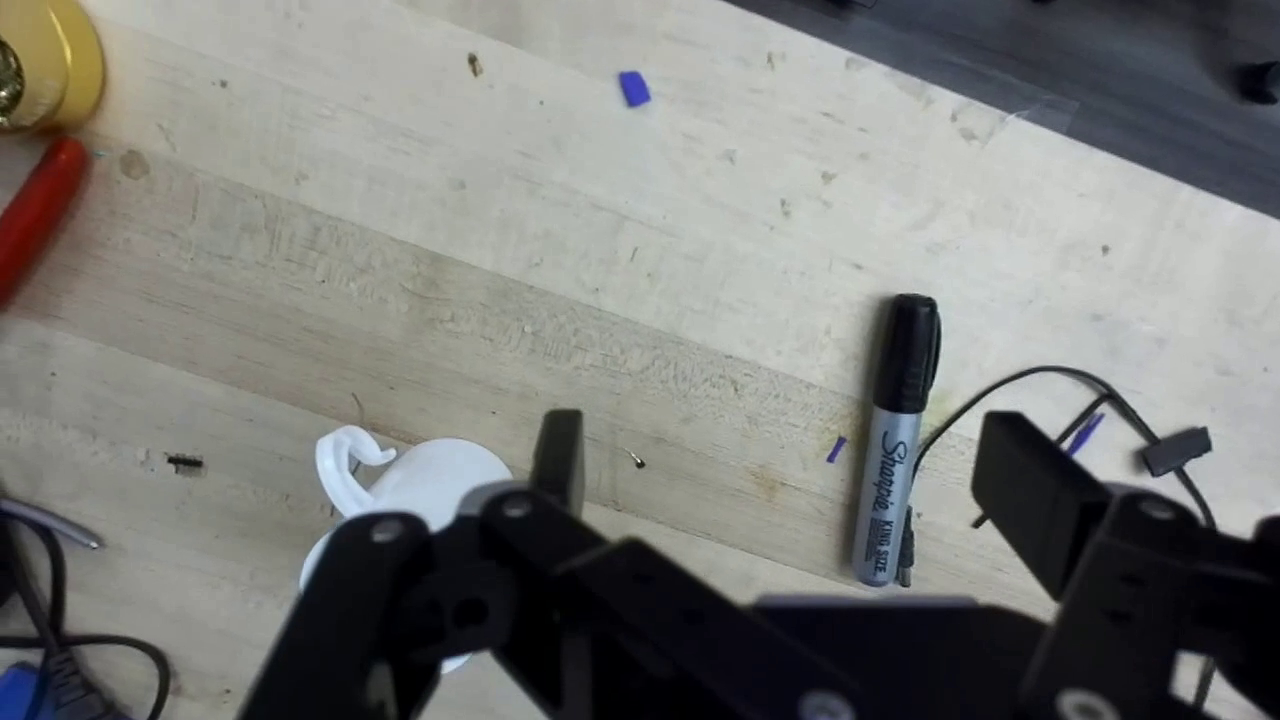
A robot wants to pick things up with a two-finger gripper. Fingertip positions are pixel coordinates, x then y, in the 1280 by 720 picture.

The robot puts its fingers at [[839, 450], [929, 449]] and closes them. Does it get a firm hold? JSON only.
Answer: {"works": true}

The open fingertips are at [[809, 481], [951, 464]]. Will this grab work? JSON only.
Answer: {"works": true}

